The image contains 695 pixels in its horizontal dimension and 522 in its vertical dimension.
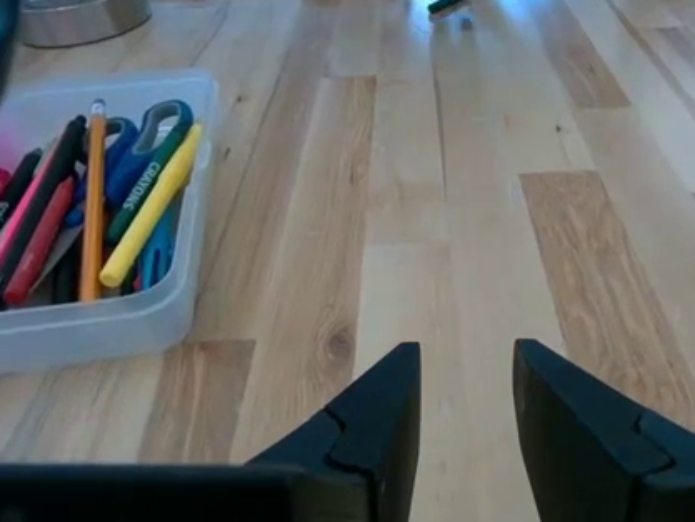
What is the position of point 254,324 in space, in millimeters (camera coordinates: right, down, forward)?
(-40, 28, 247)

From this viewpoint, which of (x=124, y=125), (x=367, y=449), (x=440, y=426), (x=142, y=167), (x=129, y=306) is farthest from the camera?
(x=124, y=125)

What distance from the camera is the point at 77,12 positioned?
522mm

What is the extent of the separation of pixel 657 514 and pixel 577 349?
0.174 meters

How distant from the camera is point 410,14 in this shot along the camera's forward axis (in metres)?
0.512

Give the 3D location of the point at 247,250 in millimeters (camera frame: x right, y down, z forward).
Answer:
(-50, -5, 285)

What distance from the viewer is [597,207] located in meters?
0.274

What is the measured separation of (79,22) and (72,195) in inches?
11.97

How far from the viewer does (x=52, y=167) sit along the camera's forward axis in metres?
0.314

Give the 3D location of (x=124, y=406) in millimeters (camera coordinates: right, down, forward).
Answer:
(-87, 57, 224)

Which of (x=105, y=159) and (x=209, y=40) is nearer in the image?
(x=105, y=159)

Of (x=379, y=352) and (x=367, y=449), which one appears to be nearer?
(x=367, y=449)

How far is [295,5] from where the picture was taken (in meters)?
0.561

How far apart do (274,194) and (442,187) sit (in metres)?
0.097

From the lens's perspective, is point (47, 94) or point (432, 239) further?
point (47, 94)

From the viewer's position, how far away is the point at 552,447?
7.8 centimetres

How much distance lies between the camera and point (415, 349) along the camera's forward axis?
0.099 meters

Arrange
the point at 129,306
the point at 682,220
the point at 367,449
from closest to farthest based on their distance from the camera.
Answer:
1. the point at 367,449
2. the point at 129,306
3. the point at 682,220

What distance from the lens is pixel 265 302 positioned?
256 millimetres

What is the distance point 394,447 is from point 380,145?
0.963 ft

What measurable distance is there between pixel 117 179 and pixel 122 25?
309 mm

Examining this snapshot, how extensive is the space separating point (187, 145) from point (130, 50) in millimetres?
258

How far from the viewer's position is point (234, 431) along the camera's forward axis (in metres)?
0.207
